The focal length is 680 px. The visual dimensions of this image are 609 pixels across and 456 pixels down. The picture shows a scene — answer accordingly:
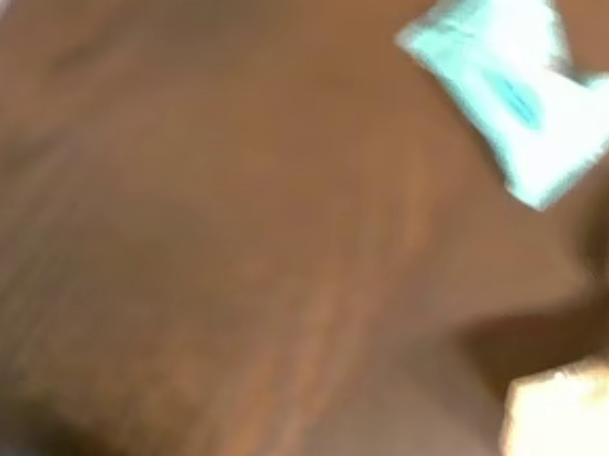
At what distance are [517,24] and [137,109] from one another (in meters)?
0.26

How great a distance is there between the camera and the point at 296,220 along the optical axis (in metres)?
0.44

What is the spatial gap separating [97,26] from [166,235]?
15.9 cm

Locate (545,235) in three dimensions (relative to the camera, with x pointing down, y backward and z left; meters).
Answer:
(0.004, -0.409, -0.148)

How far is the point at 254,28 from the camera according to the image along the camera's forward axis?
460mm

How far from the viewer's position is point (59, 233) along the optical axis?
0.47m

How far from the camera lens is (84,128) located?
47.5 cm

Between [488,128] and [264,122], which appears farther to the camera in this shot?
[264,122]

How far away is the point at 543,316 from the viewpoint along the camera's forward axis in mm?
403

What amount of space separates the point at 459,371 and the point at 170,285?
0.630 feet

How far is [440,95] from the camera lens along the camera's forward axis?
0.43m

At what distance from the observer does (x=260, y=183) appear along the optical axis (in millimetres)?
446

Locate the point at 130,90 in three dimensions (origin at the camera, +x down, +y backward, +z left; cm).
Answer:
(-9.4, -47.2, 11.9)

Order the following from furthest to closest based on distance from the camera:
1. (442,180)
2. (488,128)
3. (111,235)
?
(111,235) → (442,180) → (488,128)

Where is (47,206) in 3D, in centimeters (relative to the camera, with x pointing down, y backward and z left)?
(-1.5, -47.4, 17.5)

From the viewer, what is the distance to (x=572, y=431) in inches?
13.58

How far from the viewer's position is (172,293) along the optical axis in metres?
0.45

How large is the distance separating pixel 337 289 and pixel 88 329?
0.17 meters

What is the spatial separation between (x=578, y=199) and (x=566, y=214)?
1.2cm

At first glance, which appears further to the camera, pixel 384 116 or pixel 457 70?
pixel 384 116

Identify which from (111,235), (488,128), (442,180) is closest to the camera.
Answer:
(488,128)

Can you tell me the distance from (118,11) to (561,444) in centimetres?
39.7

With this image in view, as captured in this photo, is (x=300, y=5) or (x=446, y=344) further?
(x=300, y=5)
